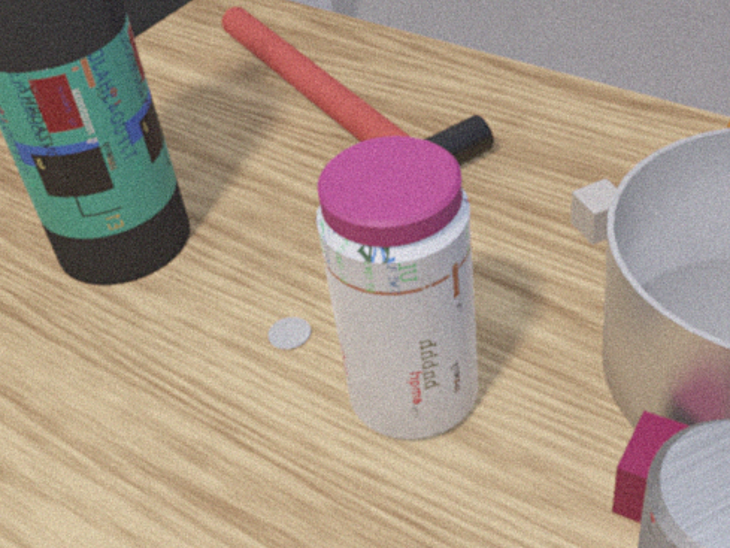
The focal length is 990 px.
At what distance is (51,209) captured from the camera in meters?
0.592

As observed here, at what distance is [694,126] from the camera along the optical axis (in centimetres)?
68.3

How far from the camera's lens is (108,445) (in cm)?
53.5

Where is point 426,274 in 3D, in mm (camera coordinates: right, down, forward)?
(27, 0, 431)

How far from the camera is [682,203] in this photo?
546 mm

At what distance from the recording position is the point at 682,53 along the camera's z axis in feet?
7.551

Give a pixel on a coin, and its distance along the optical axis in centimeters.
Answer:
(288,333), 57.7 centimeters

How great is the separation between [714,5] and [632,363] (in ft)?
7.293

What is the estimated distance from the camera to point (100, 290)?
0.626 m

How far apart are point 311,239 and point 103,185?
13.5 cm

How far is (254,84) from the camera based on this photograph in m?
0.784

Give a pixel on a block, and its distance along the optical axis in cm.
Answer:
[591, 209], 59.3 cm

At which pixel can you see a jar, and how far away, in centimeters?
[400, 282], 43.2 centimeters

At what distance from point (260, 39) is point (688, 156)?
0.387 metres

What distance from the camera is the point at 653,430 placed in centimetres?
45.7

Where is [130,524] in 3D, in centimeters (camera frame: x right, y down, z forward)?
(-11.6, 12.5, 49.6)
